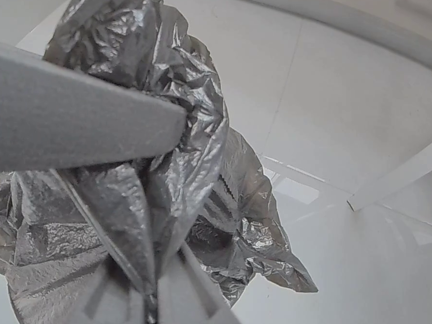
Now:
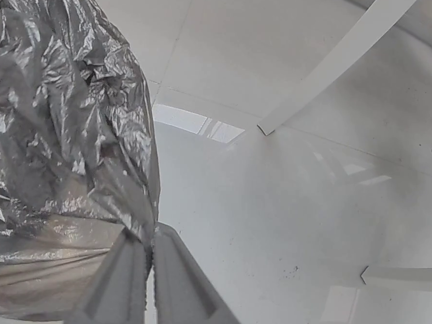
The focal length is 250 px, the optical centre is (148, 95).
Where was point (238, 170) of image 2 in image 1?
[326, 242]
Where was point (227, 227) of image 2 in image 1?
[310, 294]
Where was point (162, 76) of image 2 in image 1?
[263, 147]
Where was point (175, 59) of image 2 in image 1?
[275, 131]
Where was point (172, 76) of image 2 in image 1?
[272, 148]
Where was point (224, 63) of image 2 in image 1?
[320, 137]
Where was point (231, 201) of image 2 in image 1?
[317, 270]
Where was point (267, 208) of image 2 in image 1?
[347, 278]
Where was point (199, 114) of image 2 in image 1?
[295, 187]
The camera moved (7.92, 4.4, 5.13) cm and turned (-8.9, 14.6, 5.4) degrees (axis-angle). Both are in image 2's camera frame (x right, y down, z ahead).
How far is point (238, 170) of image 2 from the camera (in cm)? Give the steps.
Match in image 1: (326, 242)
Lens distortion: too large to triangulate
Estimated depth: about 37.8 cm
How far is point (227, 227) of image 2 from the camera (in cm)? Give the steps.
Match in image 1: (310, 294)
Lens distortion: too large to triangulate
Estimated depth: about 33.9 cm
